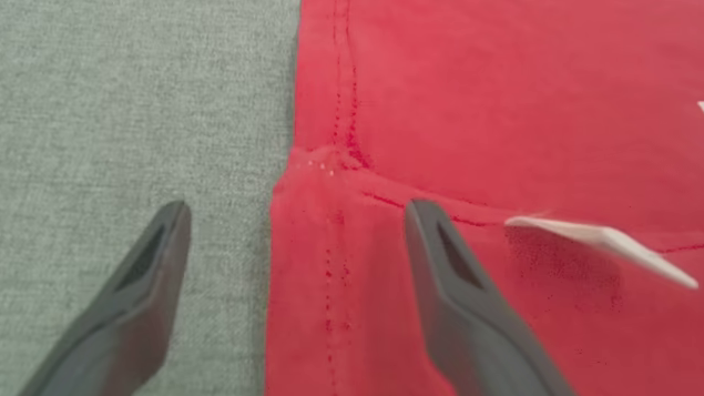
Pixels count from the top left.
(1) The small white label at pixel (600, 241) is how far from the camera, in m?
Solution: 0.137
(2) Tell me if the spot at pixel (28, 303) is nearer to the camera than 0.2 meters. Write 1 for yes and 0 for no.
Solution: 1
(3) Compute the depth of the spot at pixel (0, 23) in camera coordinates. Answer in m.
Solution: 0.163
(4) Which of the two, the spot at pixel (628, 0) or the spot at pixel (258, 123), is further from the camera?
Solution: spot at pixel (628, 0)
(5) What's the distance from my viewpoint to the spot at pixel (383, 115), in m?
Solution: 0.167
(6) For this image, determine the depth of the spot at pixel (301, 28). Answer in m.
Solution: 0.182
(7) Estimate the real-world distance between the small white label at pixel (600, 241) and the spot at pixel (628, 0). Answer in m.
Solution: 0.152
